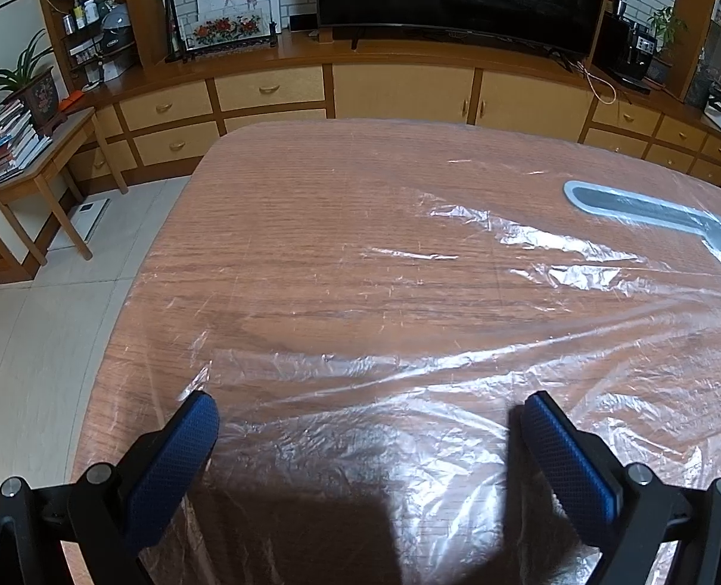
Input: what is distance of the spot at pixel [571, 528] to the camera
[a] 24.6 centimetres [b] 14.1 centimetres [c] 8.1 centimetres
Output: c
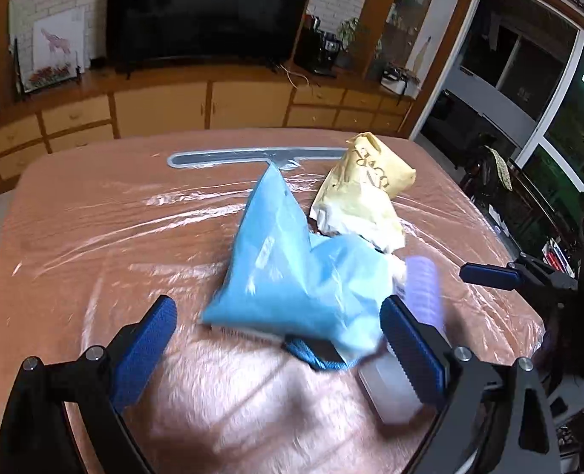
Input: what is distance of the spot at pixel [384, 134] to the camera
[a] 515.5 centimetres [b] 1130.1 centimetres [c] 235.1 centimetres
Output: c
